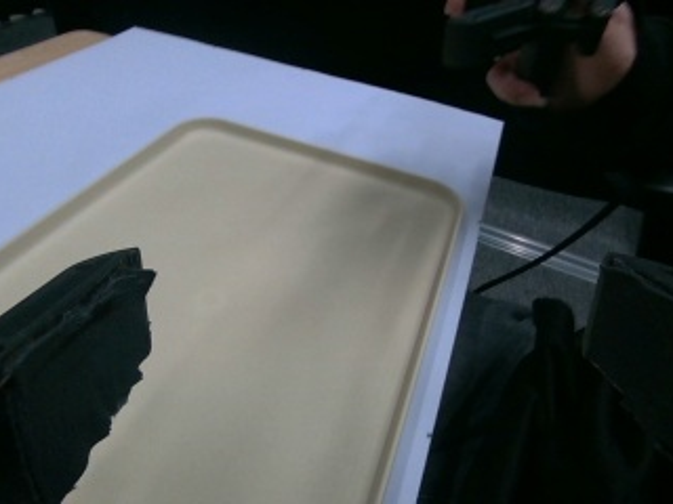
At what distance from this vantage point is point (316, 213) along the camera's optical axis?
1.190 ft

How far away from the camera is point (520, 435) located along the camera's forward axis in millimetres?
239

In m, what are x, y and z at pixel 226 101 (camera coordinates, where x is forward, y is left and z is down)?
(0.487, 0.119, -0.162)

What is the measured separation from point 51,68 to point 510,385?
1.836 feet

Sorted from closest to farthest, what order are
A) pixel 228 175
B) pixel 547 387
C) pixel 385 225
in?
pixel 547 387 → pixel 385 225 → pixel 228 175

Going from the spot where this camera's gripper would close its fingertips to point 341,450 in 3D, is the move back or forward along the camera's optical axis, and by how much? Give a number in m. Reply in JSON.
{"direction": "forward", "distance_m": 0.112}

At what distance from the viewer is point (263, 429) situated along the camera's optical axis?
0.229 m

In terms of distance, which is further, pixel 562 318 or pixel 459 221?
pixel 459 221

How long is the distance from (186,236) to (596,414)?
0.271 metres

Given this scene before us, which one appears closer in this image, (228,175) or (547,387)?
(547,387)

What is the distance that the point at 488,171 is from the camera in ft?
1.456

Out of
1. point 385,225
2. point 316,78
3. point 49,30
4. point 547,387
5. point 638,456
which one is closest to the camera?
point 638,456

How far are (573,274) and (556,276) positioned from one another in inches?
2.21

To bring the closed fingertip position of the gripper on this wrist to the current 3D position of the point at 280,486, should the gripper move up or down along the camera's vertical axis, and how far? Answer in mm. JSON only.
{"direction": "down", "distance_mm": 101}

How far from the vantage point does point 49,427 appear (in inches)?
2.37

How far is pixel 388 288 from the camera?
31.1 cm

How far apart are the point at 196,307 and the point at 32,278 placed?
105 millimetres

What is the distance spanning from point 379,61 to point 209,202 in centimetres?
64.5

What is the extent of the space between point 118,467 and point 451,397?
0.719 feet

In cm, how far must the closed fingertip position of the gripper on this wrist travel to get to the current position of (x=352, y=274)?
20.4

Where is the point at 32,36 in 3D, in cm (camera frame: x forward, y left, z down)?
(192.6, 131.7, -93.4)

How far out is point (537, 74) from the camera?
293 millimetres

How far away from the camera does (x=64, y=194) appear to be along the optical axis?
344 millimetres

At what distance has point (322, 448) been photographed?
0.225 m

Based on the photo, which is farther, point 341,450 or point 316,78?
point 316,78

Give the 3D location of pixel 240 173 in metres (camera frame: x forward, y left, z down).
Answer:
(0.390, 0.082, -0.068)

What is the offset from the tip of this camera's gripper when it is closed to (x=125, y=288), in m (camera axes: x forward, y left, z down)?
(-0.037, 0.043, -0.001)
